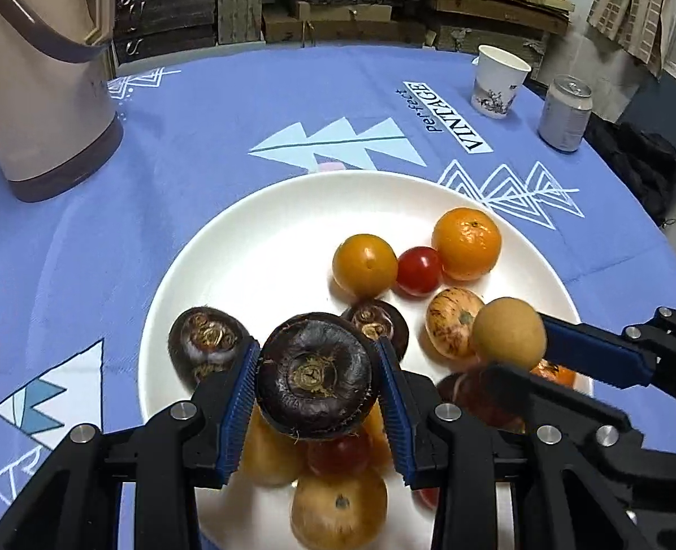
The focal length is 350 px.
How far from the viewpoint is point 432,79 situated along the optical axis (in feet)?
1.456

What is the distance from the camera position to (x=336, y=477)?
12.9 cm

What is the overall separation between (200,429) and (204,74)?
47.2cm

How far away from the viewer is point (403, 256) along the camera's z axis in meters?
0.208

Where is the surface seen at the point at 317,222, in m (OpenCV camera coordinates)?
(-0.014, -0.036, 0.237)

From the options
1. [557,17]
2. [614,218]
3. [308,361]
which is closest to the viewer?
[308,361]

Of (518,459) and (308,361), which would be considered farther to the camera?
(308,361)

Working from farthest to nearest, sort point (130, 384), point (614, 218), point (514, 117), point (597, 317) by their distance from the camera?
point (514, 117)
point (614, 218)
point (597, 317)
point (130, 384)

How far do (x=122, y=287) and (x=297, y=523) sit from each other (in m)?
0.190

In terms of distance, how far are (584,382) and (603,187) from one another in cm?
31.3

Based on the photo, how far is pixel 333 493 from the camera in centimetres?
12.5

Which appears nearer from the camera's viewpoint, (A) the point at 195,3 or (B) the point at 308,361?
(B) the point at 308,361

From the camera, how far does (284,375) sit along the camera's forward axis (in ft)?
0.344

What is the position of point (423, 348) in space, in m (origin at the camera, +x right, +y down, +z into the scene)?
(0.052, 0.044, 0.202)

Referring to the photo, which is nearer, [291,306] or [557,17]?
[291,306]

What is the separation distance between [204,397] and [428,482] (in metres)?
0.061

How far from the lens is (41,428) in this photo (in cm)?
14.5

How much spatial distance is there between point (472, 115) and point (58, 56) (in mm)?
457

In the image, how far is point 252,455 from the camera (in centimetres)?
12.8

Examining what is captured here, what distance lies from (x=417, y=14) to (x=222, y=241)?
1372 mm

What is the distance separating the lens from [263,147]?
12.28 inches

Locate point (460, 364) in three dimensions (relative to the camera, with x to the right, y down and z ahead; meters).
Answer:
(0.074, 0.054, 0.197)

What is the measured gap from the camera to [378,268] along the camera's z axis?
191mm
